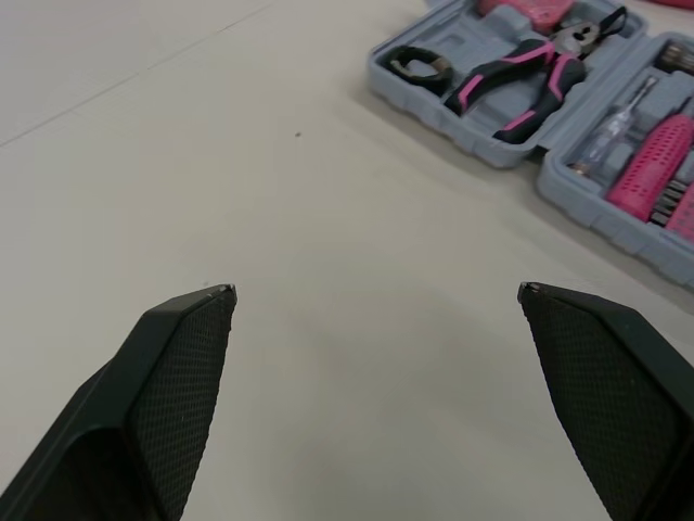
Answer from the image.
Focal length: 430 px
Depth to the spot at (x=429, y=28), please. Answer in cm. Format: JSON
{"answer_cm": 30.2}
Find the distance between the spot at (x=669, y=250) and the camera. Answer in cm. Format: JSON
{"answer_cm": 20.5}
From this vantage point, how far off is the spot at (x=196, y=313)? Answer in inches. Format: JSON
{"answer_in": 3.1}
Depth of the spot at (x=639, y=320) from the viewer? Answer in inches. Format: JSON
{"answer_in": 2.7}
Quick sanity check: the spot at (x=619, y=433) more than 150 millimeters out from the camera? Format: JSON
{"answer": false}
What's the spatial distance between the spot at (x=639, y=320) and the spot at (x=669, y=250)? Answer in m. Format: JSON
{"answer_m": 0.175}
